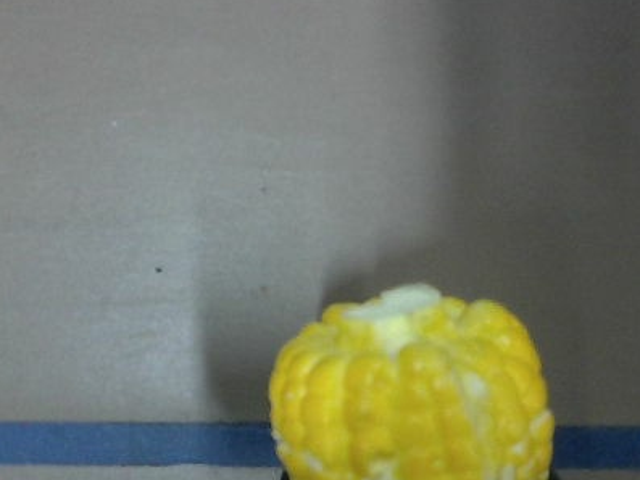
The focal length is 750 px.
Prompt: Let me know the depth of point <323, 427>. Measure in millimetres.
Response: 118 mm.

Prompt: does point <521, 364> sit further than 300 mm away from the lens
(yes/no)
Response: No.

Prompt: Measure how far point <521, 364> and point <424, 260> are from each other. Measure in millimetres.
Response: 46 mm.

